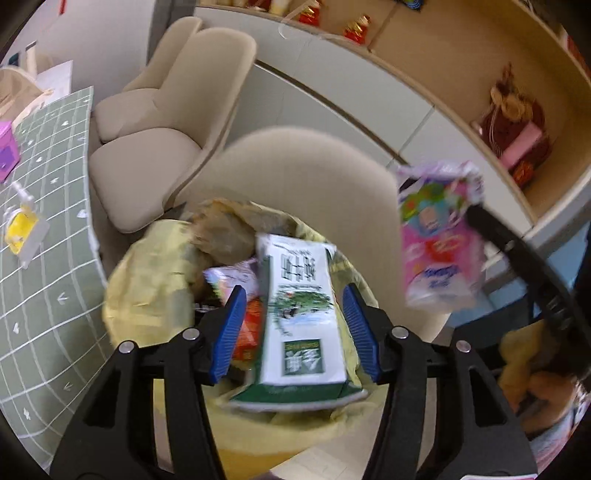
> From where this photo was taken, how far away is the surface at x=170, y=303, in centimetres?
12.1 centimetres
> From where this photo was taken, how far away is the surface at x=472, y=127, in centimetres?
47.2 centimetres
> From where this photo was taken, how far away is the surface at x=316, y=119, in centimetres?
65.6 centimetres
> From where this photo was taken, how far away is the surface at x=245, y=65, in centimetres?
50.5 centimetres
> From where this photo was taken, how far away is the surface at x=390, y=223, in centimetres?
22.7 centimetres
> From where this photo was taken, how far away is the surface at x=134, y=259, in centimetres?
13.7 centimetres
